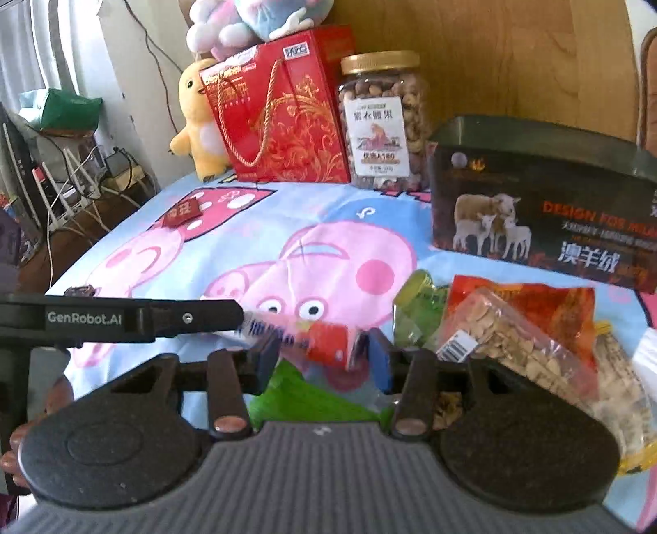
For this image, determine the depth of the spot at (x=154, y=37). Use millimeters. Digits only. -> 499
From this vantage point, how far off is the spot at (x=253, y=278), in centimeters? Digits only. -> 24.8
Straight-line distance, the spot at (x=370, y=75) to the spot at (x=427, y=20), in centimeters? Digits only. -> 15.0
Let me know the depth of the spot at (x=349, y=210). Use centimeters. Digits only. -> 30.3
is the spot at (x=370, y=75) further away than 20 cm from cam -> Yes
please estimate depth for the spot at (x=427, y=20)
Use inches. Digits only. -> 11.1
